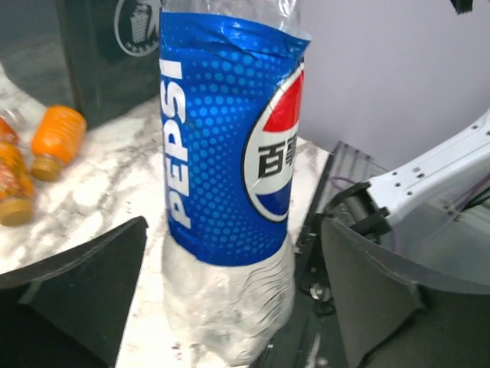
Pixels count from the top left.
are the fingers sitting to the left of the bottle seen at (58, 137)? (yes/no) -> no
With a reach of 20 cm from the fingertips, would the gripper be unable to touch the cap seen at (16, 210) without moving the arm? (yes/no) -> yes
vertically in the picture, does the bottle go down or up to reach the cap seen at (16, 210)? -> down
